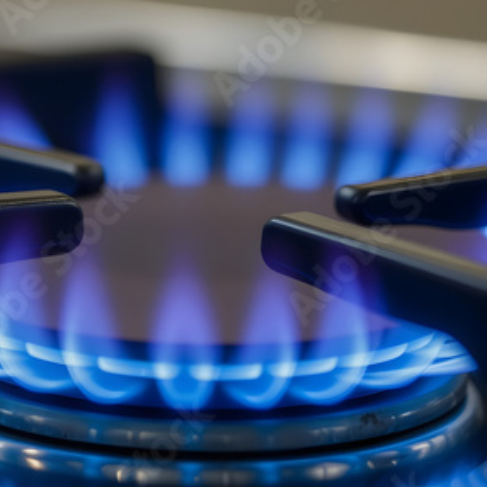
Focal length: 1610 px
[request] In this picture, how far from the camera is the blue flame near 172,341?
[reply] Roughly 21.0 cm
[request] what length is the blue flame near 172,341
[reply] Roughly 1.9 cm
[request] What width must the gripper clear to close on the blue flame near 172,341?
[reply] Roughly 0.8 cm
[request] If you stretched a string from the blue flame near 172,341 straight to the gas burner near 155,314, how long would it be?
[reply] Roughly 1.0 cm
